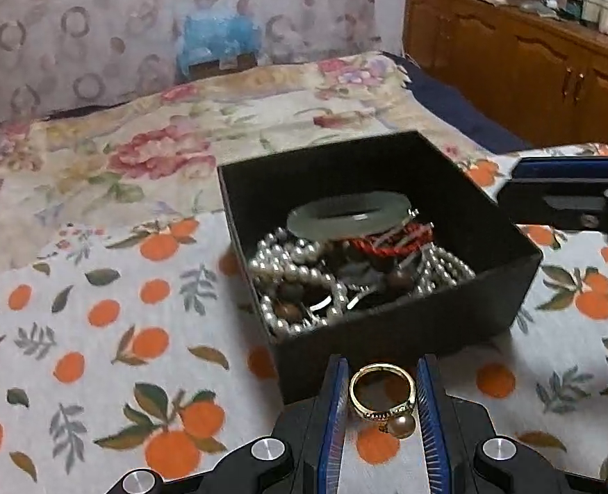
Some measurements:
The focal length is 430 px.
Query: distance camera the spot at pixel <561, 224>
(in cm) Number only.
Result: 12.7
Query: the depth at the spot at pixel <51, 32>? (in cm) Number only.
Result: 147.9
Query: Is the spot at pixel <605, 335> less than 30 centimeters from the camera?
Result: yes
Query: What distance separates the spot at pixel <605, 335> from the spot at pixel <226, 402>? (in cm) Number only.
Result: 21.1
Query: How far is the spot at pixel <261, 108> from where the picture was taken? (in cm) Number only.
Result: 112.5
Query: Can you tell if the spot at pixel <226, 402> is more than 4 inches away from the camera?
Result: yes
